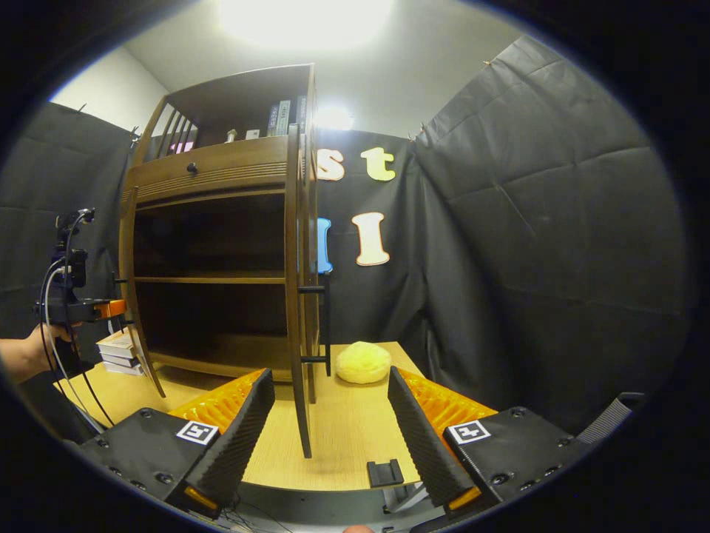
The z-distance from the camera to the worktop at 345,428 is 42.2 centimeters.
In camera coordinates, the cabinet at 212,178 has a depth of 43.9 centimeters.
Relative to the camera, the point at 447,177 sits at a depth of 95.0 centimeters.
